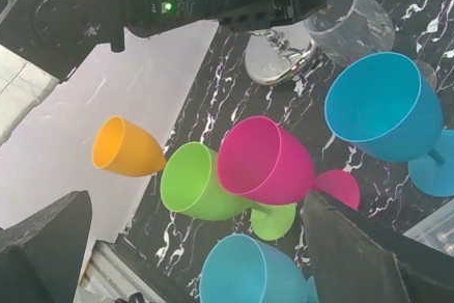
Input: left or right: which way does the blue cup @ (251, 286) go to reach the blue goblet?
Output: right
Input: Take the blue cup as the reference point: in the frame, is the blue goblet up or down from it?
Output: up
